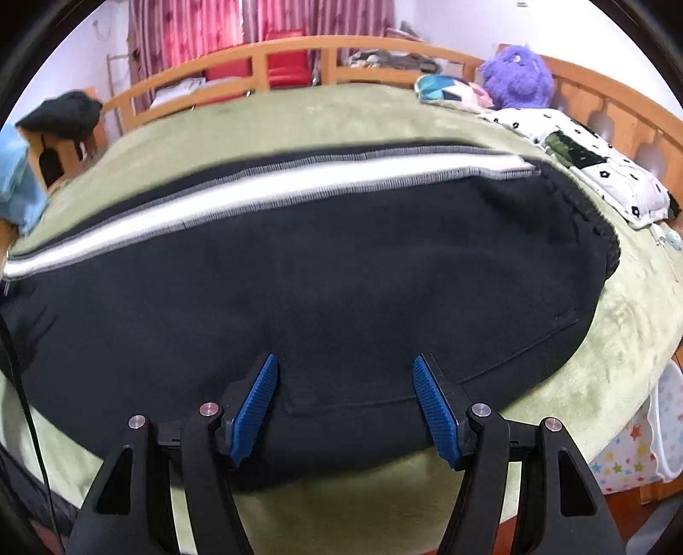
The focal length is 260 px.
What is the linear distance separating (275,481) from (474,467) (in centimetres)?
8.0

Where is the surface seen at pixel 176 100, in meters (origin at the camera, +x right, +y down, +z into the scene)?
(-0.724, -0.804, 0.716)

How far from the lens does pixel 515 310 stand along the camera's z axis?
0.417 feet

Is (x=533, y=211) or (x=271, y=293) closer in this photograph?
(x=271, y=293)

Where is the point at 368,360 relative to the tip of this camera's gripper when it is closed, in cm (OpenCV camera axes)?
(0.8, -0.6, -1.7)

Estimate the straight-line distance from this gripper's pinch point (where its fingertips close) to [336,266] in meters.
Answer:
0.055

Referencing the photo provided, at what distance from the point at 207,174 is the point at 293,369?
22.3 centimetres

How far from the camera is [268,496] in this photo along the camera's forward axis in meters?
0.087

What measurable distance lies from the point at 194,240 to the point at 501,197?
0.251 meters

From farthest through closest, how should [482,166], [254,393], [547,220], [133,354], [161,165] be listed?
[161,165]
[482,166]
[547,220]
[133,354]
[254,393]

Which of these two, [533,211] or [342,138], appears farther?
[342,138]

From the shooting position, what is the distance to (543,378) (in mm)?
110

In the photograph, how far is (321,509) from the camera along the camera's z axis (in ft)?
0.279

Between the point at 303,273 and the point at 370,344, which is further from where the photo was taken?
the point at 303,273

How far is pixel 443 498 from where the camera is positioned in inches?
3.38

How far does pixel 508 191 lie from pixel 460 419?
194 millimetres

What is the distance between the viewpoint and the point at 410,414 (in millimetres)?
98

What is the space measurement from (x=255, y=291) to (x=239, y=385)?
65 millimetres

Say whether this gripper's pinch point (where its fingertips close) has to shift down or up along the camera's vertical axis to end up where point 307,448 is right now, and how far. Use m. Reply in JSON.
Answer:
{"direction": "down", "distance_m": 0.023}

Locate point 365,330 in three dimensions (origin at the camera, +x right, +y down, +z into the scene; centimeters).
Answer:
(0.8, 1.8, 12.0)

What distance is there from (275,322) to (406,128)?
0.467 meters

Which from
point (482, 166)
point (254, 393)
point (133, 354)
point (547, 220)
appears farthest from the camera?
point (482, 166)

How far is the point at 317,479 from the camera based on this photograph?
0.095 m

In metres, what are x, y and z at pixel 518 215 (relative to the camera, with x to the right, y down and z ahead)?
(0.138, -0.061, 0.174)

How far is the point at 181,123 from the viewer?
63.2 cm

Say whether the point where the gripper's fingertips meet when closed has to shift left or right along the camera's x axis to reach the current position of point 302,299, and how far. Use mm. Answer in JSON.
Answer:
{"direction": "left", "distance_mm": 23}

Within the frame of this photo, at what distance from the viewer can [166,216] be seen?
203mm
